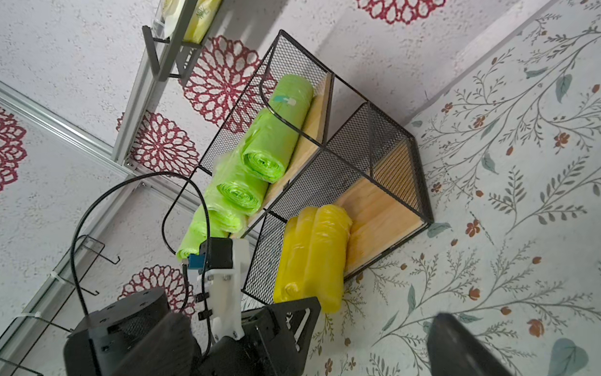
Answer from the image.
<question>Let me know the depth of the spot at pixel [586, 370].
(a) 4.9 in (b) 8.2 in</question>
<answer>(b) 8.2 in</answer>
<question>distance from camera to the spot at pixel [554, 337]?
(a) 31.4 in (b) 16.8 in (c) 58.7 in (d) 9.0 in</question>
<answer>(d) 9.0 in</answer>
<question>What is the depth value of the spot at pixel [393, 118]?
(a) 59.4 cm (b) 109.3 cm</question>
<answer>(a) 59.4 cm</answer>
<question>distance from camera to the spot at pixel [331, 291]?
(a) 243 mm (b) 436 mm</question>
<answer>(b) 436 mm</answer>
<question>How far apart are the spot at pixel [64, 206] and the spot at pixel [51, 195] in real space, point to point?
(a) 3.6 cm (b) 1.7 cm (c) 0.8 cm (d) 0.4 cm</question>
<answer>(a) 3.6 cm</answer>
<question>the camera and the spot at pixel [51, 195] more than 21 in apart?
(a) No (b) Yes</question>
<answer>(b) Yes</answer>
